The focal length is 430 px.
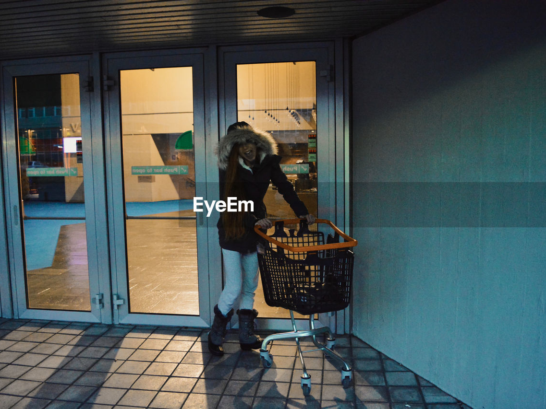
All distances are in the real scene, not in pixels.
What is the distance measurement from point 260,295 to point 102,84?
8.74 ft

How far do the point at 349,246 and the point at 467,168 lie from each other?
917mm

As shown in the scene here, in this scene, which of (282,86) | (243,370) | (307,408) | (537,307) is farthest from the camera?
(282,86)

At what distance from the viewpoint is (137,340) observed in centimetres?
406

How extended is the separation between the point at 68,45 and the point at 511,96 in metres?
3.76

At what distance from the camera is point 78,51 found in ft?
14.1

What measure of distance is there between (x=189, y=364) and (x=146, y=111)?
2.42 meters

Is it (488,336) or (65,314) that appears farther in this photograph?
(65,314)

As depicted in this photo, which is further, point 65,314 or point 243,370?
point 65,314

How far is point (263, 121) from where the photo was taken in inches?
164

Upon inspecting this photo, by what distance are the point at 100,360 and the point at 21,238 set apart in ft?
5.87

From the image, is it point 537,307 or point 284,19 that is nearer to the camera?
point 537,307

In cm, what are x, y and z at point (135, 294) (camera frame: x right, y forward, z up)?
(-142, 450, -93)

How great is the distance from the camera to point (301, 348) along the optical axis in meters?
3.82

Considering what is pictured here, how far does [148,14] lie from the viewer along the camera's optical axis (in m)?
3.32

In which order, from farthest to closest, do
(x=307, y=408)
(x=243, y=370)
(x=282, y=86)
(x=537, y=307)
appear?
(x=282, y=86)
(x=243, y=370)
(x=307, y=408)
(x=537, y=307)

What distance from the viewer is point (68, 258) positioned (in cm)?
477

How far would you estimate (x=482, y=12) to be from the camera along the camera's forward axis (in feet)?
8.75

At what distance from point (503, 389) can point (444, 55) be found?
7.15 ft

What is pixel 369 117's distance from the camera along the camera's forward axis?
3746 mm

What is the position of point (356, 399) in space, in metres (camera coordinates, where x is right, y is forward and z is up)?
(0.57, 2.99, -1.34)

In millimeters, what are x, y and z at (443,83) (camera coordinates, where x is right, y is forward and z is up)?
(1170, 2990, 834)

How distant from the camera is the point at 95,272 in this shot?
4464 mm
